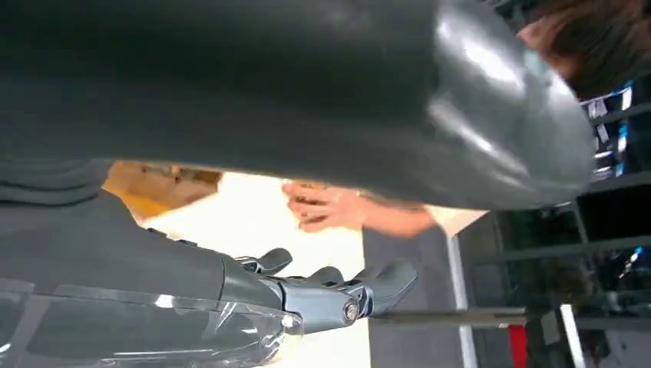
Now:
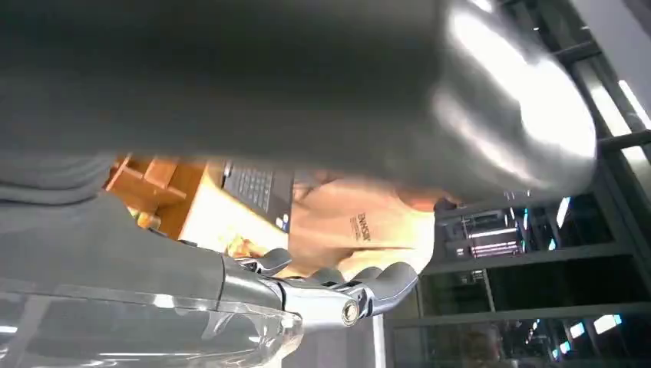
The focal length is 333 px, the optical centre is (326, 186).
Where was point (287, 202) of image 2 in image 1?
hidden
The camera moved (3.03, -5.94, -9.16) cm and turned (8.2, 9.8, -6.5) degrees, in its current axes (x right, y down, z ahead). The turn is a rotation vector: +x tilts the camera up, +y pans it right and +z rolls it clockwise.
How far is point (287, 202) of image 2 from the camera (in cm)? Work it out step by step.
Match in image 1: hidden, so can't triangulate
Depth by eye ~ 92.6 cm
